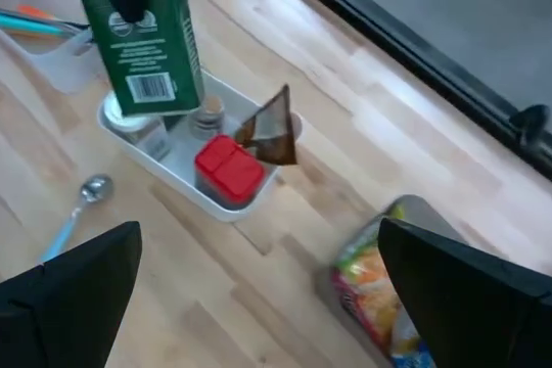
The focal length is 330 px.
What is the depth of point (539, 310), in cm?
6.1
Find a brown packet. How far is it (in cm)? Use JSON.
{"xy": [268, 130], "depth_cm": 36.3}
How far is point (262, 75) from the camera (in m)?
0.48
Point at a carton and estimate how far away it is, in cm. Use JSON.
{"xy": [146, 53], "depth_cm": 20.1}
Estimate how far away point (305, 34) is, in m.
0.51
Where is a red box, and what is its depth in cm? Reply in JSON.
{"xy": [230, 168], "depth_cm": 32.8}
